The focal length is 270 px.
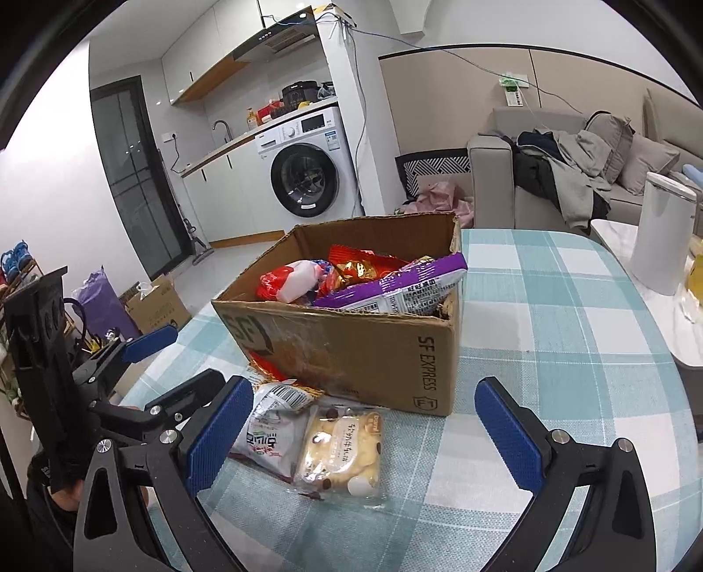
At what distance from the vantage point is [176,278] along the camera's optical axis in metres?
2.27

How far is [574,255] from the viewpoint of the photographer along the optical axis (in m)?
0.34

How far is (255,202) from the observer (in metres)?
2.01

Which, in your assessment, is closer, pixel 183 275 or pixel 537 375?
pixel 537 375

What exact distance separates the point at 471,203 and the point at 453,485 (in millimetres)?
1886

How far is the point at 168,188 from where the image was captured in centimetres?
206.5

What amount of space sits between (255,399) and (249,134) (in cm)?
208.7

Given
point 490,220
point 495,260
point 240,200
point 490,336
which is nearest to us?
point 490,336

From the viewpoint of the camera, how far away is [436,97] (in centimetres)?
146.5

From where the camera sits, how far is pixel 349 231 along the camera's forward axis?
1.049ft

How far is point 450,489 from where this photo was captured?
15.6 cm

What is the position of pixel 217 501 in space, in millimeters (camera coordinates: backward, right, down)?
(-168, -133, 178)

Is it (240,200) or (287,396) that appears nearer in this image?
(287,396)

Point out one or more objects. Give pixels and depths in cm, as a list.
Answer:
- cookie pack (341,453): 18.3 cm

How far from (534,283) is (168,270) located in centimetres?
301.7

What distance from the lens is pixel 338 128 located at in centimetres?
136.5

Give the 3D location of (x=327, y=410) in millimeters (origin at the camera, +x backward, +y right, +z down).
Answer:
(-220, -32, 92)

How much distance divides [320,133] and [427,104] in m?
0.85
